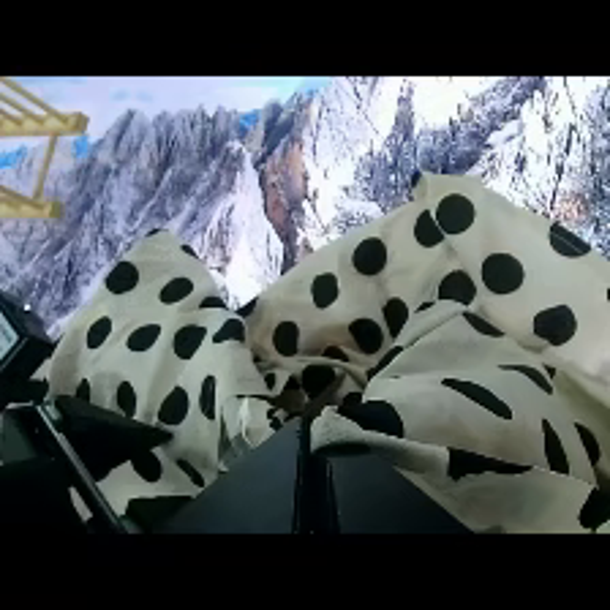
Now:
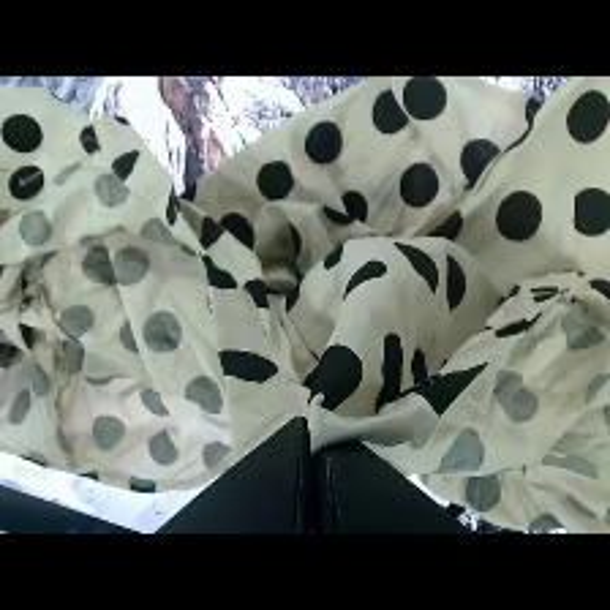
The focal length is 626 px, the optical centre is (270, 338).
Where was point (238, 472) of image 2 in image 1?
on the gripper
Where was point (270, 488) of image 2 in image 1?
on the gripper
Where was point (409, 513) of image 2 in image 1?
on the gripper
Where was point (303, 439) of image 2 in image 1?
on the gripper
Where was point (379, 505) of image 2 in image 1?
on the gripper
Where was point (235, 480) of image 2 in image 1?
on the gripper
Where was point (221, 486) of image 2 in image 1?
on the gripper
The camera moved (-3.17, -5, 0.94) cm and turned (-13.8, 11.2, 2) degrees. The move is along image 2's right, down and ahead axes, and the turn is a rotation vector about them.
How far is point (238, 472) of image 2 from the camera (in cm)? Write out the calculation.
Match in image 1: it moves with the camera, so can't triangulate
Estimated depth ≈ 12.5 cm
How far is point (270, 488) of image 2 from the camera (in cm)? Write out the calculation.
Match in image 1: it moves with the camera, so can't triangulate
Estimated depth ≈ 11.7 cm
